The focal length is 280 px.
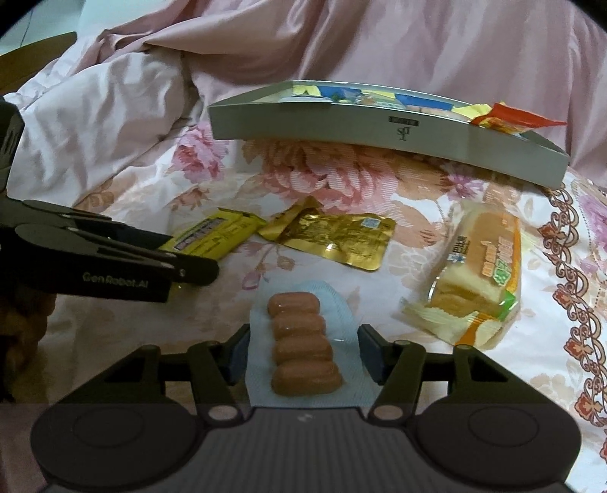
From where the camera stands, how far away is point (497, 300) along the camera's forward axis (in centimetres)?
12.1

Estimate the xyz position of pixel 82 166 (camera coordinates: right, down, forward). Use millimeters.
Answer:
(-272, -119, 247)

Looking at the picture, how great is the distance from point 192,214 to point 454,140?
0.831 ft

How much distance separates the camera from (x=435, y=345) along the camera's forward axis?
0.154 metres

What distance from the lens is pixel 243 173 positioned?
308 millimetres

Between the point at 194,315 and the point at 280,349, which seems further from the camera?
the point at 194,315

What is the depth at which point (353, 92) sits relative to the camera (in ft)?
1.275

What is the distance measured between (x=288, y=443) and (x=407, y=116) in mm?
221

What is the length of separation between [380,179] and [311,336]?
0.186m

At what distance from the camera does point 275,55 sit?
0.385m

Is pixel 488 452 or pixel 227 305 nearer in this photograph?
pixel 488 452

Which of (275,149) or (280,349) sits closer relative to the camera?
(280,349)

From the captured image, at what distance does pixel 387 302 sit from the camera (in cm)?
18.2

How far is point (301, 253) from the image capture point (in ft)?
0.715

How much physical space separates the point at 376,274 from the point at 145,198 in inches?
11.20

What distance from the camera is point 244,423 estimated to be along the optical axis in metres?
0.052

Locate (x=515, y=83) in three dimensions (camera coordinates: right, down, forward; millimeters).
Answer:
(419, -360, 352)
